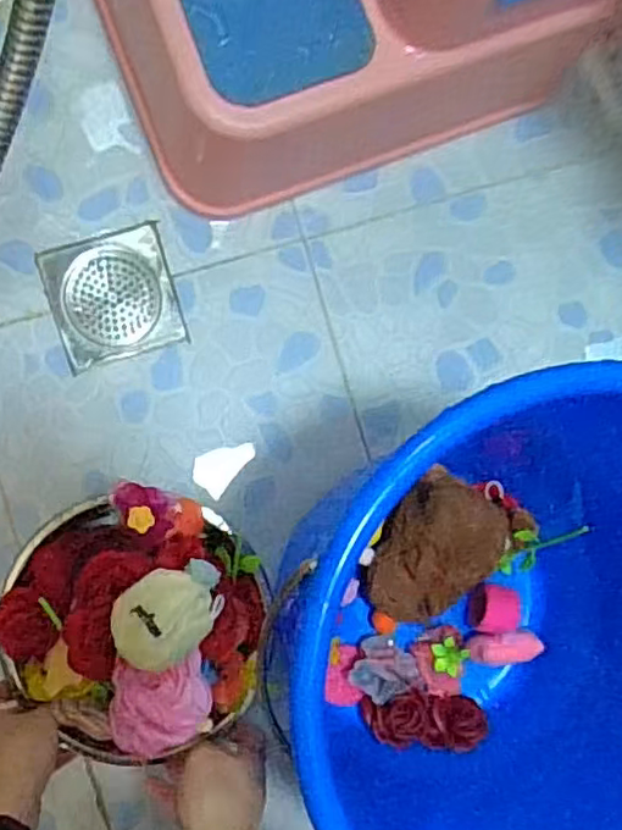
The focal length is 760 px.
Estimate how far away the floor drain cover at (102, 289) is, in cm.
62.7
